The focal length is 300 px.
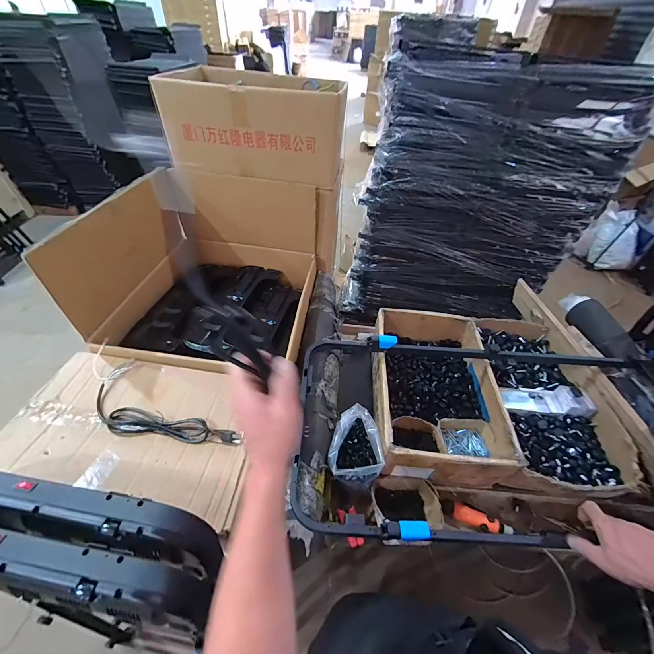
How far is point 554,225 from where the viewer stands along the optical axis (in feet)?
4.896

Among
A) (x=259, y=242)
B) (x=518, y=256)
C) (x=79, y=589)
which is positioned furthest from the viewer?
(x=518, y=256)

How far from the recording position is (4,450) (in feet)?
2.070

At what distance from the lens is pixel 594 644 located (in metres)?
1.092

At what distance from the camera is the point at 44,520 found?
437 millimetres

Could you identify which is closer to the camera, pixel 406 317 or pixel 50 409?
pixel 50 409

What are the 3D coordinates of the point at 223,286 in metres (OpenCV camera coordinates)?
(-0.384, -0.150, 1.114)

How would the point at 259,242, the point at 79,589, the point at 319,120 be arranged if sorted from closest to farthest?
the point at 79,589 → the point at 319,120 → the point at 259,242

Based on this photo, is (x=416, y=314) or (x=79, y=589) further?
(x=416, y=314)

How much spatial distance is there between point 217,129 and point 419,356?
1.008 m

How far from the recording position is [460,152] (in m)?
1.400

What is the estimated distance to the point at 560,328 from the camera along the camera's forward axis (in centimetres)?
108.5

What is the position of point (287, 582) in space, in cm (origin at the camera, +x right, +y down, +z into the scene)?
(-4.6, 30.1, 35.2)

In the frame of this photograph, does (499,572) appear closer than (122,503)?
No

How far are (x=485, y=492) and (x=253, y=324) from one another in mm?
878

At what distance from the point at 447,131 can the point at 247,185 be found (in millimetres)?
946

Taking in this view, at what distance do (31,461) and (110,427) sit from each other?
140mm

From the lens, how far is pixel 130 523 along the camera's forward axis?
438 mm

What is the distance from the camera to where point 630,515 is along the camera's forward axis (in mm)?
866

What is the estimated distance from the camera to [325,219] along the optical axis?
3.650 ft

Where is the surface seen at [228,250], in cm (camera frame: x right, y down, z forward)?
(-39.5, -30.7, 119.6)

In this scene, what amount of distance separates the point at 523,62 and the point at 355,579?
7.464 feet

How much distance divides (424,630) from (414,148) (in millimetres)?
1607
